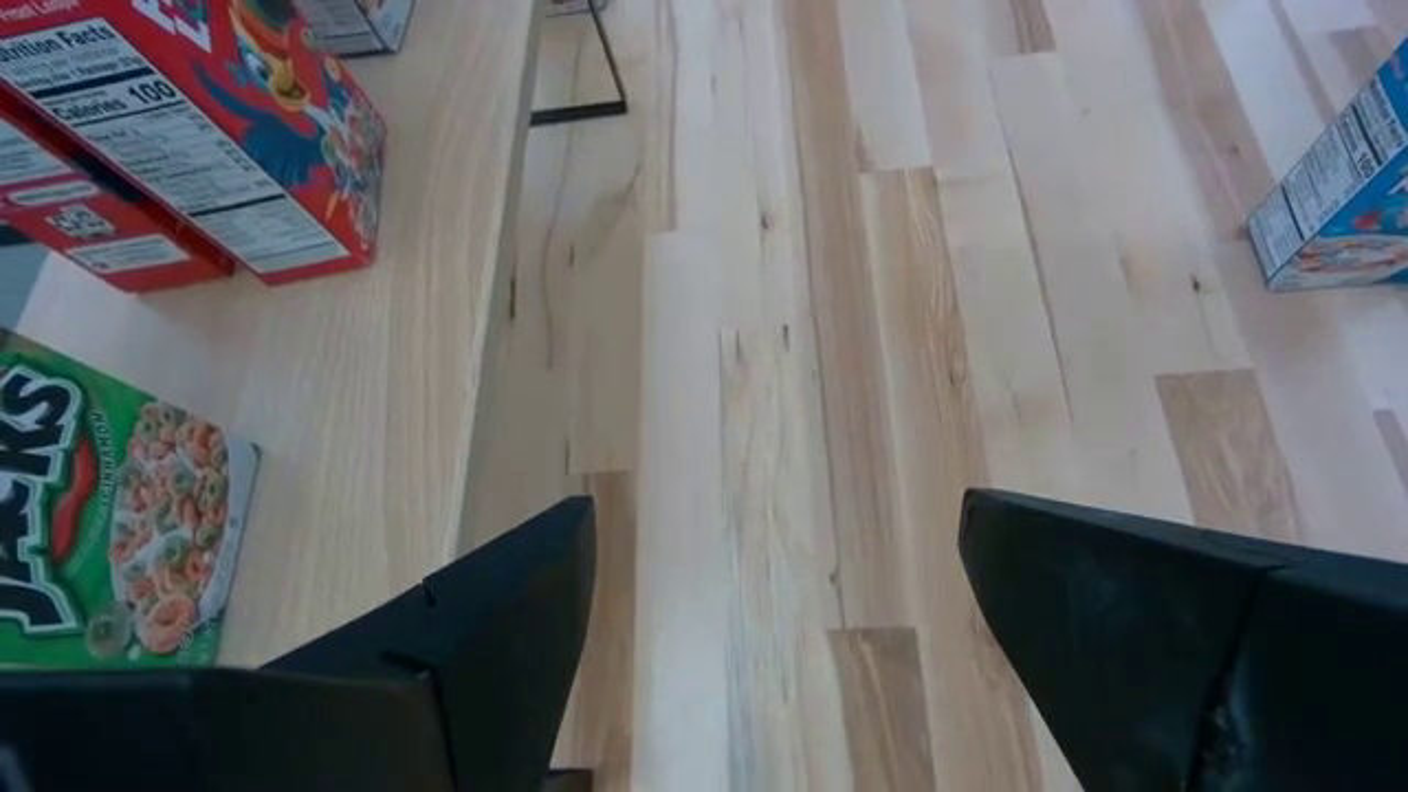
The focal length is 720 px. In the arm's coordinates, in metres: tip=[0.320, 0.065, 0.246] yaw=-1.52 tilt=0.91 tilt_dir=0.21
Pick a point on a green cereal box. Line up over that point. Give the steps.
Green cereal box: pixel (124, 474)
Spot straight below the gripper: (844, 727)
Error right in the picture: about -0.173 m
Error up in the picture: about 0.040 m
Picture right, in the arm's axes = (cos(yaw), sin(yaw)) = (cos(-1.52), sin(-1.52)) = (0.051, -0.999)
Picture up, in the arm's axes = (-sin(yaw), cos(yaw)) = (0.999, 0.051)
Move = error right * picture right + error up * picture up = -0.173 * (0.051, -0.999) + 0.040 * (0.999, 0.051) = (0.031, 0.175) m
New position = tip + move = (0.320, 0.065) + (0.031, 0.175) = (0.351, 0.240) m
Length of the move = sqrt(0.031^2 + 0.175^2) = 0.178 m
Lined up before moving (within 0.02 m)? 0.178 >= 0.02, so no
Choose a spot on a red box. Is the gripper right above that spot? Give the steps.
Red box: pixel (192, 86)
Spot straight below the gripper: (844, 727)
Error right in the picture: about -0.148 m
Error up in the picture: about 0.130 m
Picture right, in the arm's axes = (cos(yaw), sin(yaw)) = (cos(-1.52), sin(-1.52)) = (0.051, -0.999)
Picture up, in the arm's axes = (-sin(yaw), cos(yaw)) = (0.999, 0.051)
Move = error right * picture right + error up * picture up = -0.148 * (0.051, -0.999) + 0.130 * (0.999, 0.051) = (0.122, 0.154) m
New position = tip + move = (0.320, 0.065) + (0.122, 0.154) = (0.442, 0.219) m
Length of the move = sqrt(0.122^2 + 0.154^2) = 0.196 m
Lined up (within 0.02 m)? 0.196 >= 0.02, so no
